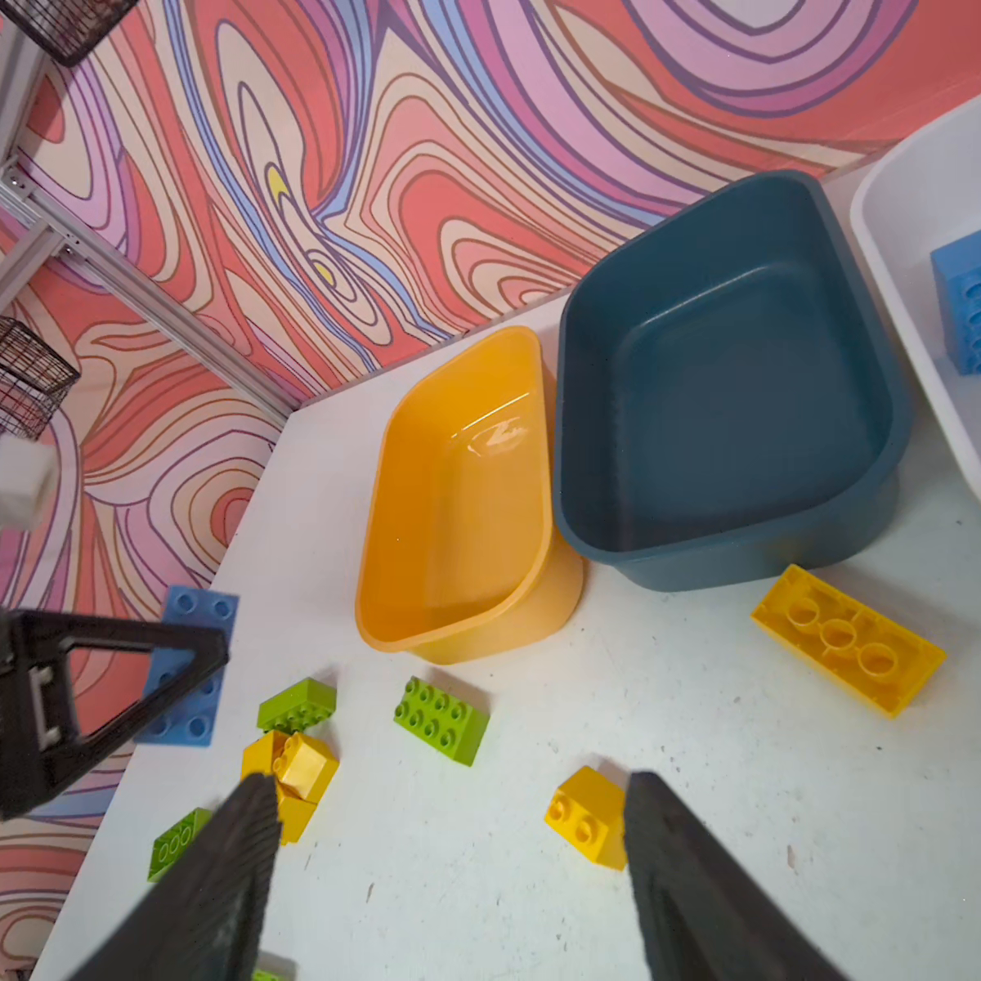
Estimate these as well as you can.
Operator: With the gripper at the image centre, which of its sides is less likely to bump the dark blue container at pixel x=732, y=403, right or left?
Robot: left
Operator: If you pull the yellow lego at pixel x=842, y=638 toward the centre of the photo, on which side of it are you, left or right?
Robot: left
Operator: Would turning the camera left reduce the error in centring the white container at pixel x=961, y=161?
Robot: no
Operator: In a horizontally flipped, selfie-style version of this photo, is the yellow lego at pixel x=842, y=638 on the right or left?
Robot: left
